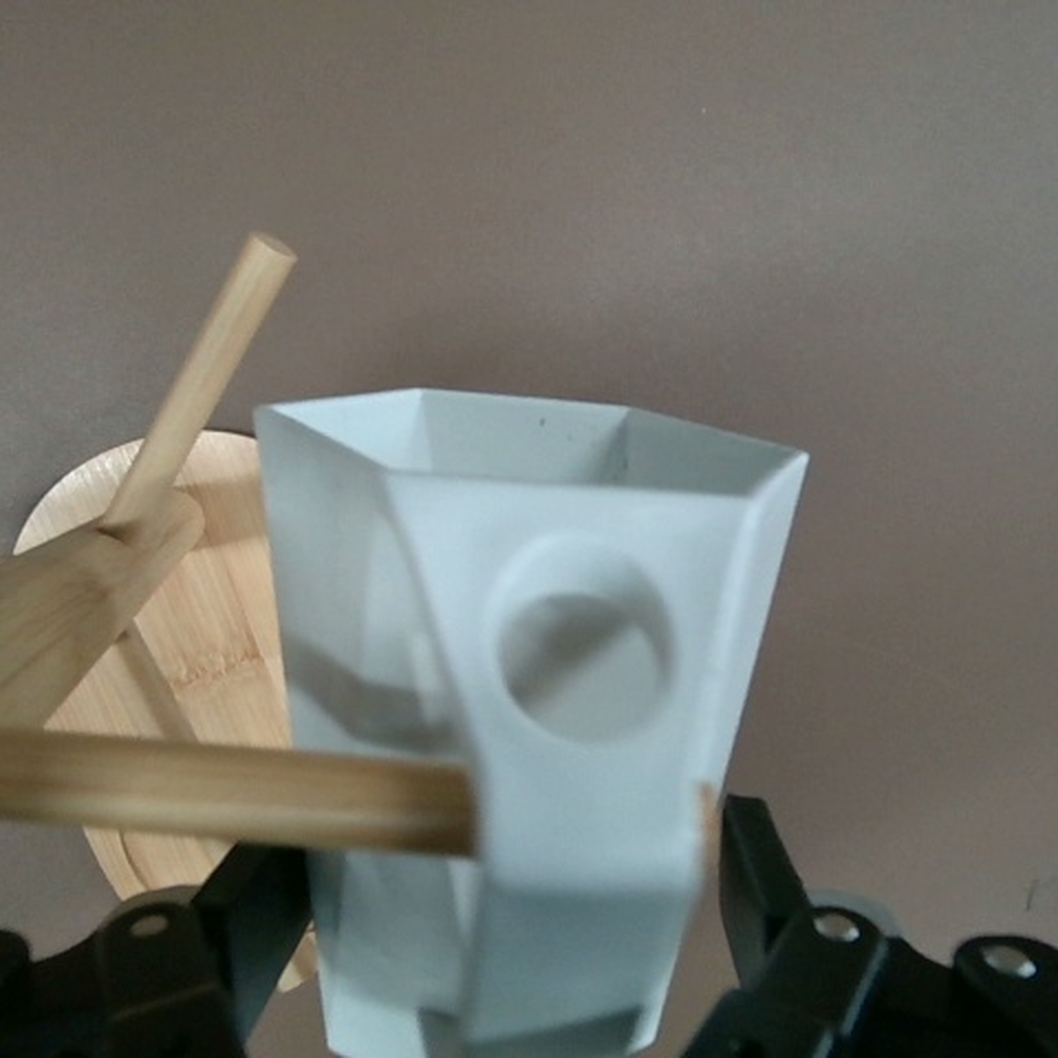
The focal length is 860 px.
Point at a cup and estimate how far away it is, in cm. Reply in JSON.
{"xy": [587, 508], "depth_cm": 12.0}
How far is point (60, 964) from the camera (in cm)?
11.0
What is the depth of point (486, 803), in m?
0.121
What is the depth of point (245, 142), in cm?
32.1
